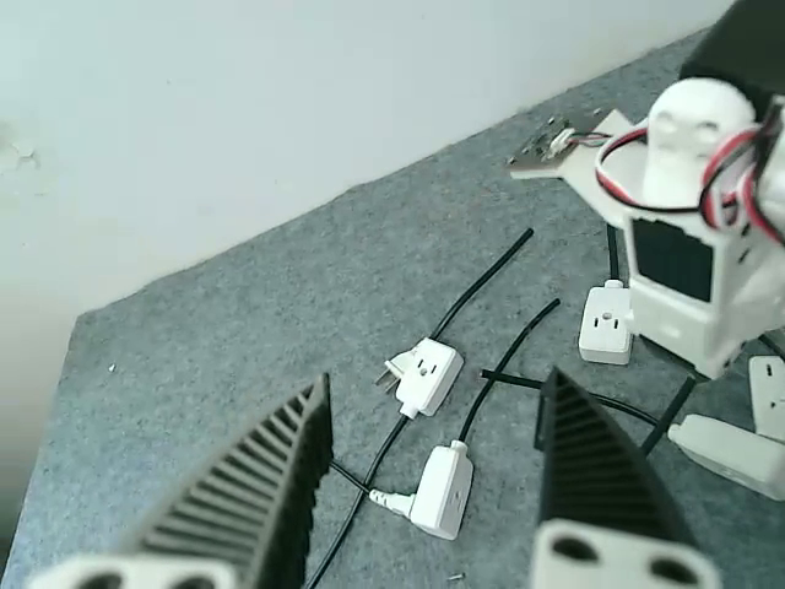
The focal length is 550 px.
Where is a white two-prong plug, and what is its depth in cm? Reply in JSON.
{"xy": [426, 371], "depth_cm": 39.6}
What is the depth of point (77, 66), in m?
0.453
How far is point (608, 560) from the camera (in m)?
0.072
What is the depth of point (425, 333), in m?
0.440
